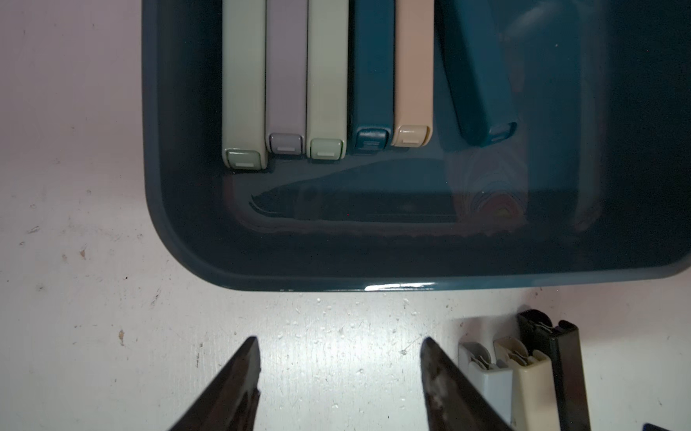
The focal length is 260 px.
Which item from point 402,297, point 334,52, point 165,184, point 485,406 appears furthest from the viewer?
point 402,297

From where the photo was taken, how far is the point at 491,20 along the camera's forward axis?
0.193 metres

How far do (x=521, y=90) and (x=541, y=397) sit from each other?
0.758 feet

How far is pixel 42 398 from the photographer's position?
18.1 cm

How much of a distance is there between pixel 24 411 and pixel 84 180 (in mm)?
156

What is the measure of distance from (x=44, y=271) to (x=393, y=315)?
25.8 cm

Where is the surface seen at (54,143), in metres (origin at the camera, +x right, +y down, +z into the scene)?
(-0.204, -0.047, 0.174)

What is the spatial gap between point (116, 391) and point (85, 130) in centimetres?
17.7

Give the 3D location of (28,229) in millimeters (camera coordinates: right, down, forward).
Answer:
(-220, 9, 174)

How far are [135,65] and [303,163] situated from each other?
0.137 meters

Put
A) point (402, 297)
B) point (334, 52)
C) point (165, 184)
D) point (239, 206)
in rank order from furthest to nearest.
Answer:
point (402, 297), point (239, 206), point (334, 52), point (165, 184)

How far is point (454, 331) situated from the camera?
0.232 meters

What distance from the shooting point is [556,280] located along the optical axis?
159mm

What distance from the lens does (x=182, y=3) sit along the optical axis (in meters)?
0.139

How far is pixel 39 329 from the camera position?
178mm

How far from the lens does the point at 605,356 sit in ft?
0.842

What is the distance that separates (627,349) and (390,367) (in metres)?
0.229

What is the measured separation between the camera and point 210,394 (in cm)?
7.0

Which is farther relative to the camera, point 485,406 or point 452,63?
point 452,63

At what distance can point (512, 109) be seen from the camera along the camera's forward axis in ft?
0.640

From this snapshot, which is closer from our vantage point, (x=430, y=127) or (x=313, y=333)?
(x=430, y=127)

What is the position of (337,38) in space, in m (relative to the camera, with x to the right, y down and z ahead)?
(-0.006, -0.113, 0.174)

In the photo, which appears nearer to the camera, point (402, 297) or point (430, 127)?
point (430, 127)
